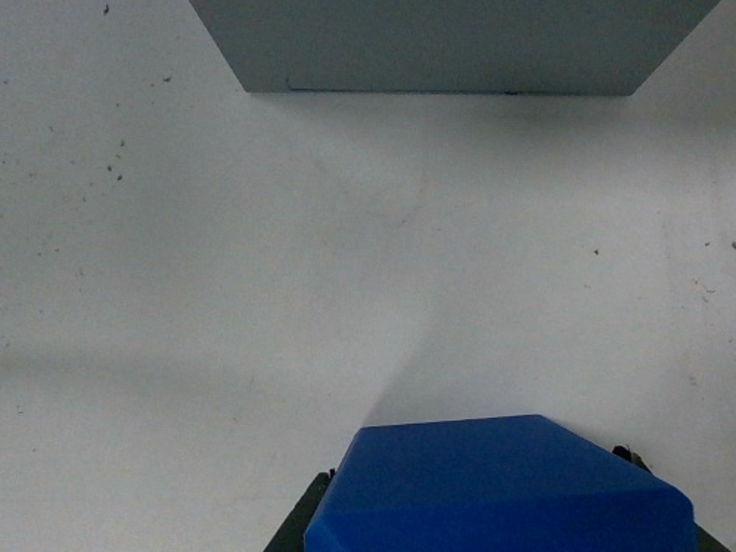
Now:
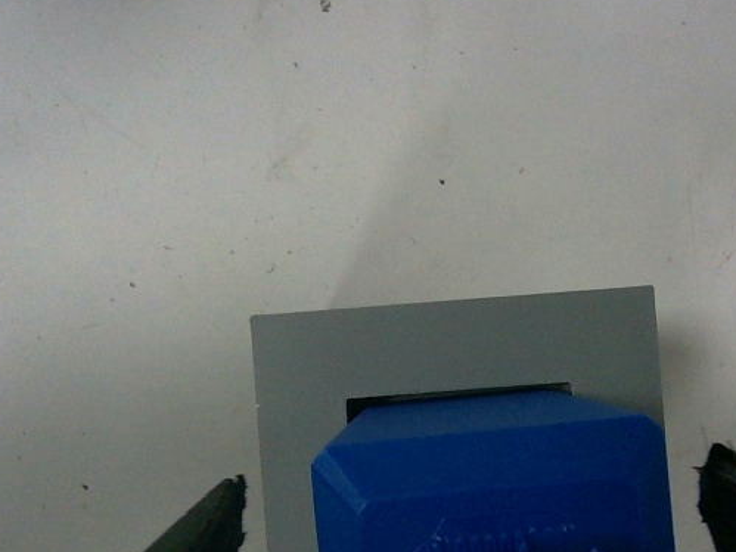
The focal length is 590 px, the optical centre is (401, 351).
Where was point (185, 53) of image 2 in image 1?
out of view
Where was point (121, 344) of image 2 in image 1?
out of view
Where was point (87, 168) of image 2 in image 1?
out of view
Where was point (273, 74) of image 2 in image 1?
out of view
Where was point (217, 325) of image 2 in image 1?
out of view
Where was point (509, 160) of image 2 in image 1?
out of view
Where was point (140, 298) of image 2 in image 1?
out of view
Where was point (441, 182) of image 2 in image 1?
out of view
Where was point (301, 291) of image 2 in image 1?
out of view
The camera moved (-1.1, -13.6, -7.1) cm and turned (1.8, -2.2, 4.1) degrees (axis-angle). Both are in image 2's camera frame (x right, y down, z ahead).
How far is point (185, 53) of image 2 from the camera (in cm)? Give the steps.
Match in image 1: out of view, so can't triangulate
Depth by eye ~ 21.3 cm
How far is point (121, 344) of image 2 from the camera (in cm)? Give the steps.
Match in image 1: out of view, so can't triangulate
Depth by eye ~ 21.0 cm
